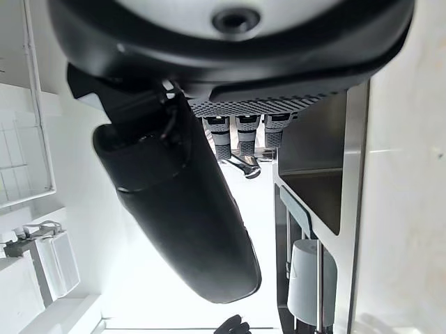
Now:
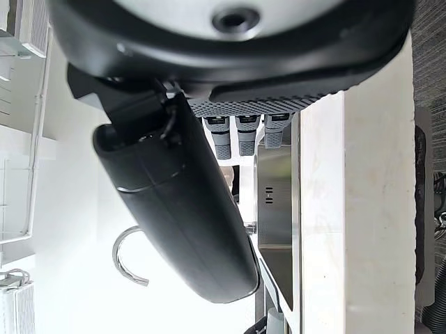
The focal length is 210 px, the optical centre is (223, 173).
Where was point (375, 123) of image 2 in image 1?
out of view
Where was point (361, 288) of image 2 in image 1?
out of view
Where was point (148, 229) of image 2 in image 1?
on the gripper
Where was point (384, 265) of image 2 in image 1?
out of view
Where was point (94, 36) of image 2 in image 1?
on the gripper
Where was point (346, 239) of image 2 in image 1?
out of view
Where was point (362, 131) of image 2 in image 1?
out of view
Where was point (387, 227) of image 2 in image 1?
out of view
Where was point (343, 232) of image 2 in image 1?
out of view
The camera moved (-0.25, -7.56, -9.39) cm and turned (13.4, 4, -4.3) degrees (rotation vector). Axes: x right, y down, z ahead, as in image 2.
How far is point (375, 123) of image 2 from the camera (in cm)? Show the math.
Match in image 1: out of view, so can't triangulate
Depth by eye: about 17.2 cm
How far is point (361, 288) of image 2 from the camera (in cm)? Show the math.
Match in image 1: out of view, so can't triangulate
Depth by eye: about 17.1 cm
